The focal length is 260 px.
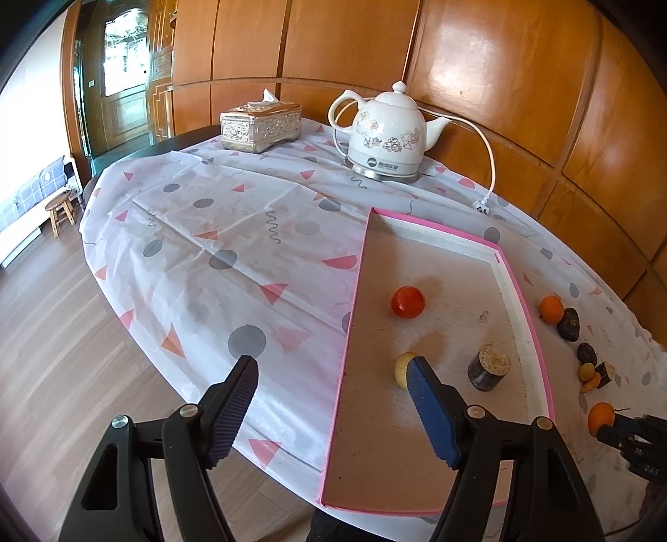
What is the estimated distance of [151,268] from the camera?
229mm

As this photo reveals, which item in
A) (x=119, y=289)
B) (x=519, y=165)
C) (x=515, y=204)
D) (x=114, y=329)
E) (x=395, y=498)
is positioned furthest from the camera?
(x=114, y=329)

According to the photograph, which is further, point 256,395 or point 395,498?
point 256,395

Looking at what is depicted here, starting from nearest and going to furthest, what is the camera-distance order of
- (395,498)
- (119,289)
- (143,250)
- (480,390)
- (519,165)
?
(395,498)
(480,390)
(119,289)
(143,250)
(519,165)

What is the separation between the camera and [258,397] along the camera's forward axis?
169 mm

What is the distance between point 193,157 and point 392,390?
556 mm

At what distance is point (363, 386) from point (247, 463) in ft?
1.886

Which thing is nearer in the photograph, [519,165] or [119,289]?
[119,289]

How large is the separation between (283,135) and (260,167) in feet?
0.555

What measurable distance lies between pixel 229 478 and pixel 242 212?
63.7cm

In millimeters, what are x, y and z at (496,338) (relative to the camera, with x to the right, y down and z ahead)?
(170, 49, 221)

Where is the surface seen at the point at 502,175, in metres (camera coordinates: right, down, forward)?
(0.375, -0.252, 0.431)

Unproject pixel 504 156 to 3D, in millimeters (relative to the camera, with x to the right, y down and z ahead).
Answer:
(371, -287, 403)

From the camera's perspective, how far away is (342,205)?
1.144 ft

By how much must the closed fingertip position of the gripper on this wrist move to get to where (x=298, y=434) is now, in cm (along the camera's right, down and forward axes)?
(-2.3, 6.6, 2.8)

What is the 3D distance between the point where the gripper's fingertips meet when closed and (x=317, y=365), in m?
0.061

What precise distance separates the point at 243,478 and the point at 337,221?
0.648 m

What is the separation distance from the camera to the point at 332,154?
1.652 ft

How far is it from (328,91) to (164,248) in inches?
22.87

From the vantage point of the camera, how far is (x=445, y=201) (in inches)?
15.01

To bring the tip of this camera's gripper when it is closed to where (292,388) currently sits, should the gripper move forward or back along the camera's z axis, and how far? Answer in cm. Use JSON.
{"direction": "forward", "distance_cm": 4.2}

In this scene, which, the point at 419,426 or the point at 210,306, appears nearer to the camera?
the point at 419,426

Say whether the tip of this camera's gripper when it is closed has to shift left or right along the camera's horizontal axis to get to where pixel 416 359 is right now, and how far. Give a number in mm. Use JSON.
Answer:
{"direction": "right", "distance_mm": 39}

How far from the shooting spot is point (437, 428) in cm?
7.4

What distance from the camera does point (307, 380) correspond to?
17.8 centimetres

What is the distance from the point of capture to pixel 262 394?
0.555 feet

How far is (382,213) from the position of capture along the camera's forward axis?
0.984ft
